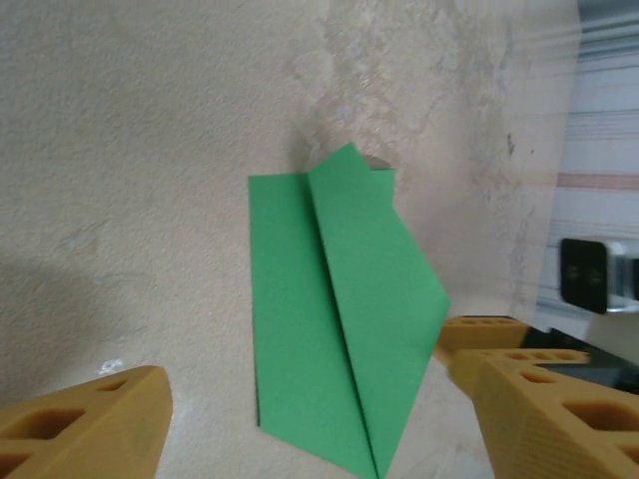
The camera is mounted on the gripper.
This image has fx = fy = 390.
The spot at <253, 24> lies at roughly 126 millimetres from the camera.
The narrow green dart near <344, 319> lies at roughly 177 millimetres from the camera.
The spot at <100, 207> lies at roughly 97 millimetres from the camera.
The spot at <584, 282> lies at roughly 221 millimetres from the camera.
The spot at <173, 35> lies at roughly 106 millimetres from the camera.
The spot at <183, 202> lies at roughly 115 millimetres from the camera.
